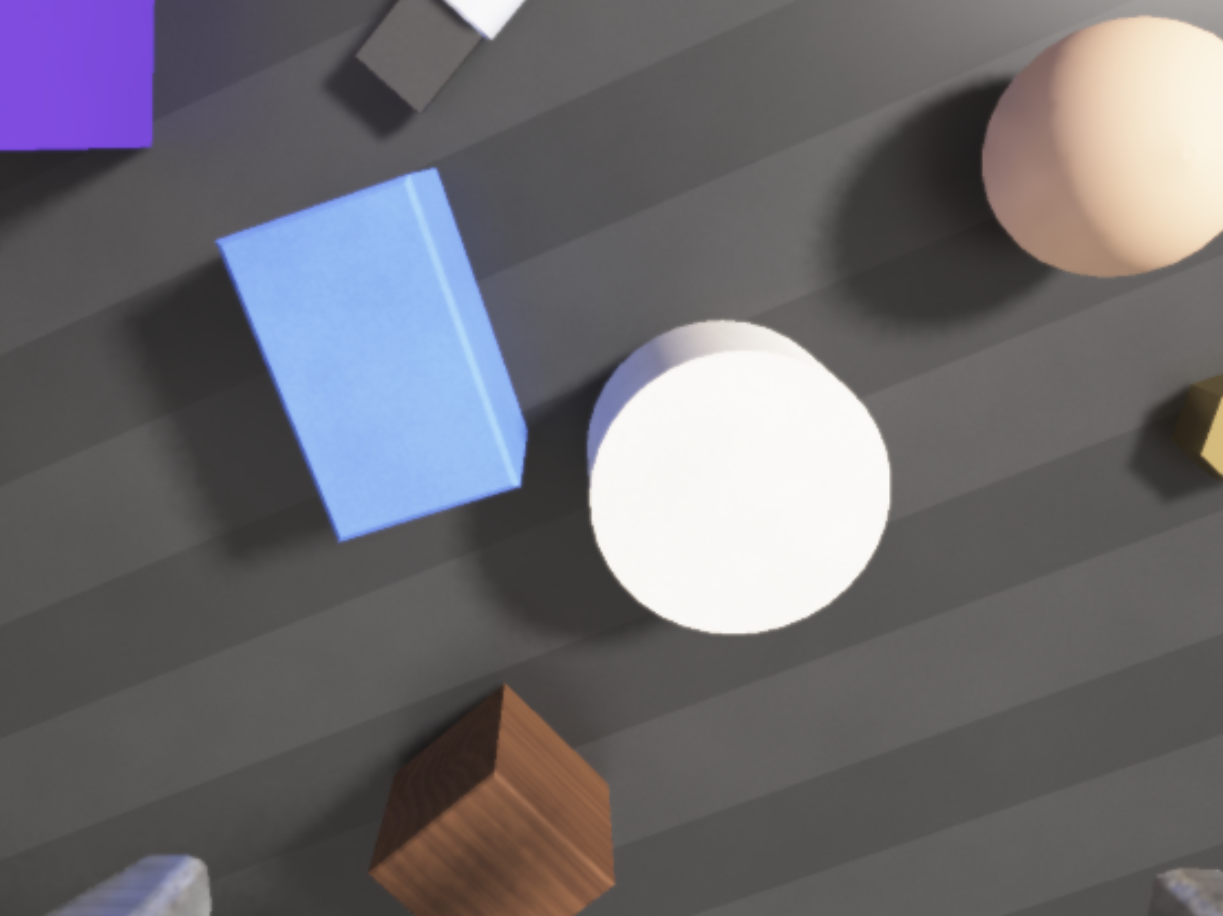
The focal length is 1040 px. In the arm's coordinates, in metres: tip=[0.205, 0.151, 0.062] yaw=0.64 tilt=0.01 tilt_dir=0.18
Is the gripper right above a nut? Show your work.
Nut: at (1210, 424)
Spot straight below the gripper: (629, 578)
Offset right in the image ≈ 0.106 m
Offset up in the image ≈ 0.021 m
Image right, in the arm's axes = (cos(yaw), sin(yaw)) = (cos(0.64), sin(0.64)) = (0.802, 0.597)
Image up, in the arm's axes = (-sin(yaw), cos(yaw)) = (-0.597, 0.802)
Move = offset right · image right + offset up · image up = 0.106 · (0.802, 0.597) + 0.021 · (-0.597, 0.802) = (0.072, 0.080) m
Target = tip + move = (0.205, 0.151) + (0.072, 0.080) = (0.277, 0.231) m
Distance to move = √(0.072² + 0.080²) = 0.108 m
Lined up (within 0.02 m)? 0.108 ≥ 0.02, so no
